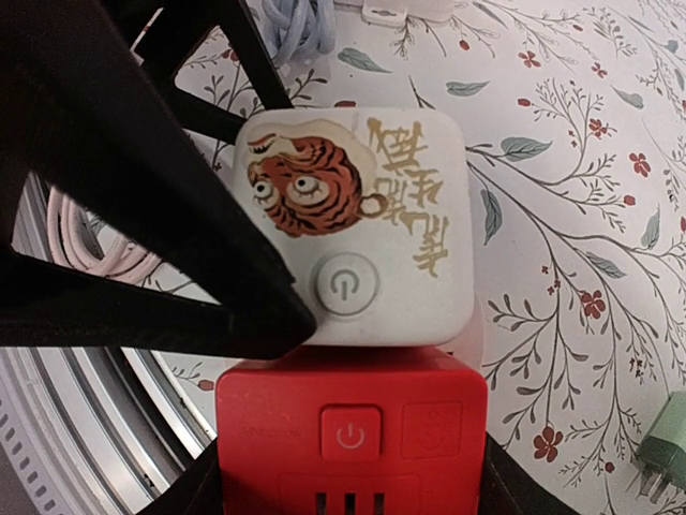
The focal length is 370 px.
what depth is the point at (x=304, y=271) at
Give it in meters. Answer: About 0.08 m.
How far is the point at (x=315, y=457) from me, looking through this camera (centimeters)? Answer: About 7 cm.
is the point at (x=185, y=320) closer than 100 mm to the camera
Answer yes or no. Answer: Yes.
